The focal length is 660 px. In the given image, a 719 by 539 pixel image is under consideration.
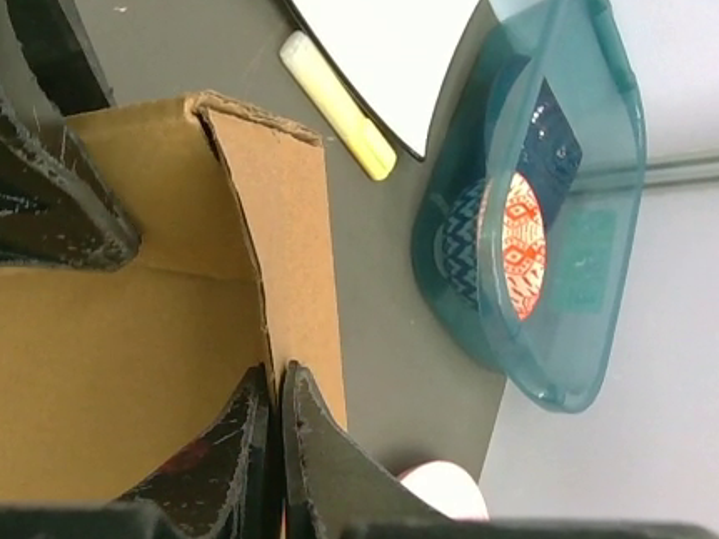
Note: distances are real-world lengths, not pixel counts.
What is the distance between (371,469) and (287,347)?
5.6 centimetres

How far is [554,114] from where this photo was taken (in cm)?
67.4

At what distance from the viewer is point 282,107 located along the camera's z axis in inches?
15.91

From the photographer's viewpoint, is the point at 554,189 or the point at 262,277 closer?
the point at 262,277

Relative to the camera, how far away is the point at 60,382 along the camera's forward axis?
19.1 cm

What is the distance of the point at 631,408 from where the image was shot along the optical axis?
622 mm

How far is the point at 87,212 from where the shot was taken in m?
0.132

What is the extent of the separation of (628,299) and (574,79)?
0.751 ft

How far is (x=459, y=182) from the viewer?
53.5cm

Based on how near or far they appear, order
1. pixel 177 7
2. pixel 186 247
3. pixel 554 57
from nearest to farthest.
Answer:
pixel 186 247
pixel 177 7
pixel 554 57

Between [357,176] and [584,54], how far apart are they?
1.081 feet

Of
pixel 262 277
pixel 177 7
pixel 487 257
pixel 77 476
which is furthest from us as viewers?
pixel 487 257

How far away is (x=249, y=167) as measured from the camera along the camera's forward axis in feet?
0.432

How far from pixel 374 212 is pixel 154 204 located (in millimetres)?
338

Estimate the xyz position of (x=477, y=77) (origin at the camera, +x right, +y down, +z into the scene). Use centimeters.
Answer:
(10.3, -16.8, 59.3)

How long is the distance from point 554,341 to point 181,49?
17.11 inches

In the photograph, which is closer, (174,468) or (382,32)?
(174,468)

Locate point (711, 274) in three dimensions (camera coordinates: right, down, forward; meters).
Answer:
(0.341, 0.006, 0.669)

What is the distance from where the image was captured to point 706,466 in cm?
56.3

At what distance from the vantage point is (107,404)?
0.610 feet

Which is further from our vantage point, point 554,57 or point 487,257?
point 554,57

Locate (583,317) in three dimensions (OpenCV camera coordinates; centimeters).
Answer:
(20.8, 4.6, 63.3)

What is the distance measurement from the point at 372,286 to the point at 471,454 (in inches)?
8.08
